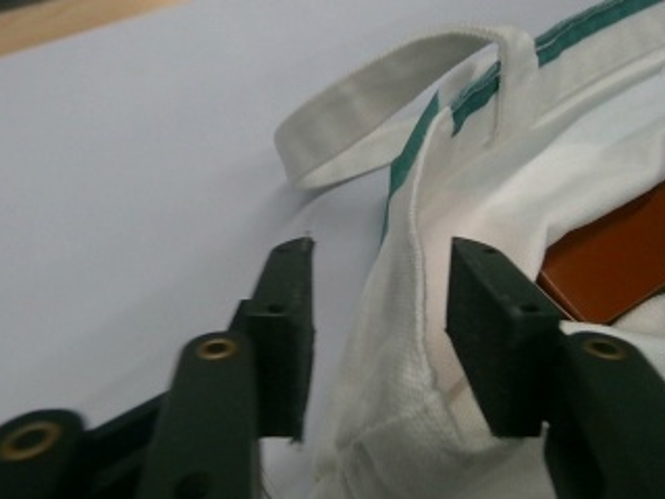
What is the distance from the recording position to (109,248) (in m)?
0.213

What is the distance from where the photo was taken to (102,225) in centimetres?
22.0

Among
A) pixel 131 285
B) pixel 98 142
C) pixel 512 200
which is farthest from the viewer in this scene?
pixel 98 142

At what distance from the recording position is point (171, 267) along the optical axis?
0.685 feet

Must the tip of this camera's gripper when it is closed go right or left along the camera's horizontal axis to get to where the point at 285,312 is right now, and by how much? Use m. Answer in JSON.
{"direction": "left", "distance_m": 0.018}

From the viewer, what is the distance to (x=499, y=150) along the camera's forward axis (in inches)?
6.51

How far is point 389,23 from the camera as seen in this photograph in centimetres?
32.9

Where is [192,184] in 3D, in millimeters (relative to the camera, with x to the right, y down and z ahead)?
(-73, -34, 236)

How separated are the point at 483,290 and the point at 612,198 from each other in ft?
0.359

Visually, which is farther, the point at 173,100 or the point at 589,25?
the point at 173,100

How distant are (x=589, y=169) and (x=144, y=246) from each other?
19.3 cm

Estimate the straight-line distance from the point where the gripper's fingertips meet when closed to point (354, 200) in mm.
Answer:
126

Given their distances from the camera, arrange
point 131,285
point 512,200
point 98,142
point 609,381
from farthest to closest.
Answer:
point 98,142
point 131,285
point 512,200
point 609,381

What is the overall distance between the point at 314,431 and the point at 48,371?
109 mm

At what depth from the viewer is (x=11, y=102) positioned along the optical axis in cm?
26.6

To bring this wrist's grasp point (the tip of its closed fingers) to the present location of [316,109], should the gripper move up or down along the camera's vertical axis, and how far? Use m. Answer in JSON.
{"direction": "up", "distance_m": 0.056}

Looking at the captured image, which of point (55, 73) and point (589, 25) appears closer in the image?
point (589, 25)

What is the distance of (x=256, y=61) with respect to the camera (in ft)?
0.974

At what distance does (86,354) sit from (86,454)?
14.3 cm

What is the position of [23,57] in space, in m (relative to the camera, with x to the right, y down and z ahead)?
(-0.200, -0.125, 0.291)

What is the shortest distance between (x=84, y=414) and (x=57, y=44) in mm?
254

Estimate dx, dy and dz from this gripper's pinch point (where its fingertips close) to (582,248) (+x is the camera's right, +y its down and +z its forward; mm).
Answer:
(77, -2, 46)

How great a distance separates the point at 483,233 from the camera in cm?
15.1

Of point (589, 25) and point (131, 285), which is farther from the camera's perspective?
point (131, 285)

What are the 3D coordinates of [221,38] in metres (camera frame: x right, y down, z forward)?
(-0.077, -0.145, 0.310)

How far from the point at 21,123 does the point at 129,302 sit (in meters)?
0.143

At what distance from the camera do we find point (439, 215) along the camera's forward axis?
0.155 meters
